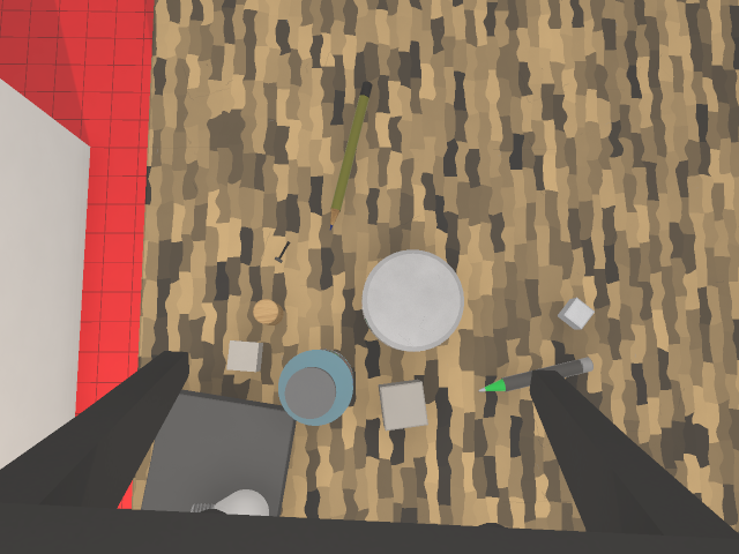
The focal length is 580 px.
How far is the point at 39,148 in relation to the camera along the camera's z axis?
99.5 cm

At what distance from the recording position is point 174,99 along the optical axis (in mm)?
531

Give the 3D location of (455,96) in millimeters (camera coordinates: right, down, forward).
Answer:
(80, -167, 539)

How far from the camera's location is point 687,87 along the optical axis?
546 mm

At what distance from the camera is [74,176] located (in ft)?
3.67

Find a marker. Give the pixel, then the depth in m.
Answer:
(524, 377), 0.498 m

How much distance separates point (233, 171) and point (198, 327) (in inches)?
5.61

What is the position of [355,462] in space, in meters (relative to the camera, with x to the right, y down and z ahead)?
(-0.012, 0.158, 0.497)

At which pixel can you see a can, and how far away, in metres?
[412, 300], 0.480 metres

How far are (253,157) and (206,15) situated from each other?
0.14 meters

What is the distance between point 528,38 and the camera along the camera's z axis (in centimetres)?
54.8

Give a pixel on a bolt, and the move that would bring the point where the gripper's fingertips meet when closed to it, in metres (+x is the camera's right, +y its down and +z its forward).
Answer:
(282, 253), offset (-0.074, -0.047, 0.353)

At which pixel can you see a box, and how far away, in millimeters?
[218,453], 462 millimeters

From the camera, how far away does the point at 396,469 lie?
0.50 m

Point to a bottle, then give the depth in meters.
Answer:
[316,387], 0.344 meters

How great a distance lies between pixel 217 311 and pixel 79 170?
0.80m

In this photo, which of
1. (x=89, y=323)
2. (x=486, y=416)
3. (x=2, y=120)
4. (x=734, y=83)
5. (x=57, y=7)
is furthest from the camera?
(x=57, y=7)

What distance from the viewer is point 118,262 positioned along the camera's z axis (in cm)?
116.0

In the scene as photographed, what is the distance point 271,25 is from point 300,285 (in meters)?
0.24

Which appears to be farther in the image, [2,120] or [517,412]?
[2,120]

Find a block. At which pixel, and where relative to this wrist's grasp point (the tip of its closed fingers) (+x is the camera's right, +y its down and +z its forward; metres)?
(403,404), offset (0.030, 0.077, 0.311)

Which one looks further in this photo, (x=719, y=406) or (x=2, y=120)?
(x=2, y=120)

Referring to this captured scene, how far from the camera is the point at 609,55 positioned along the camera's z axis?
21.58 inches
